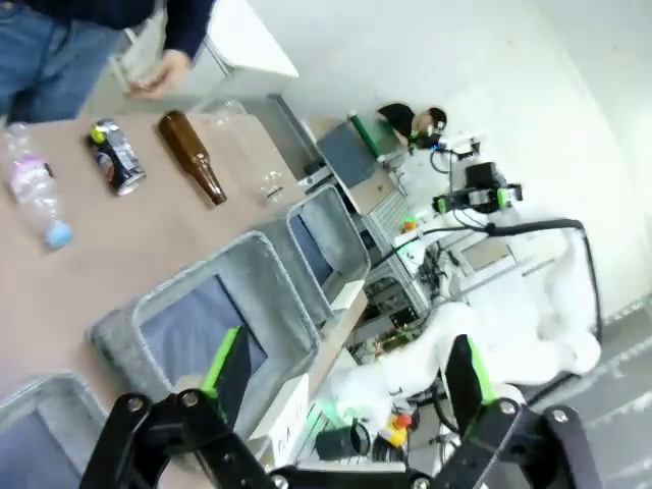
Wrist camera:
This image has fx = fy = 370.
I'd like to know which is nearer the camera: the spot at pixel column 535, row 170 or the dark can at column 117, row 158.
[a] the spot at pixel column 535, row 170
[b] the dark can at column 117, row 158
b
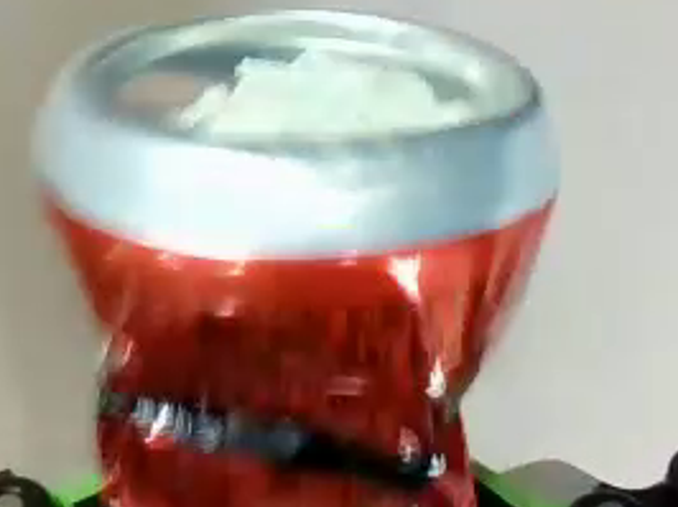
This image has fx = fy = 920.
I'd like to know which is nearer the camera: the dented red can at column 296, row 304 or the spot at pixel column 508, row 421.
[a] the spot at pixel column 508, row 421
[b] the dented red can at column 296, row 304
b
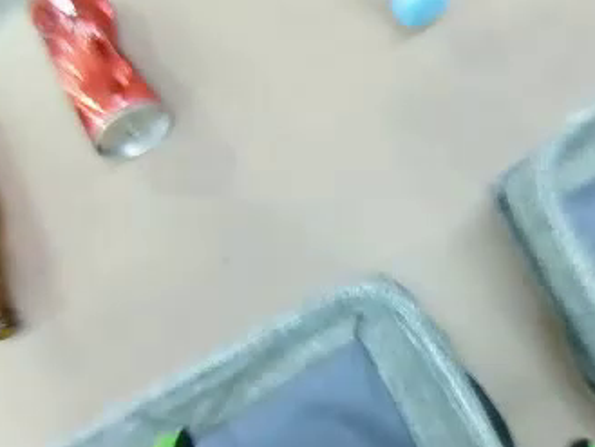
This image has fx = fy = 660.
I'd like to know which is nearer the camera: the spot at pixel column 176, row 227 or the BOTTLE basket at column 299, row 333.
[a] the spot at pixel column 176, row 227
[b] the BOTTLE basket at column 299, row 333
b
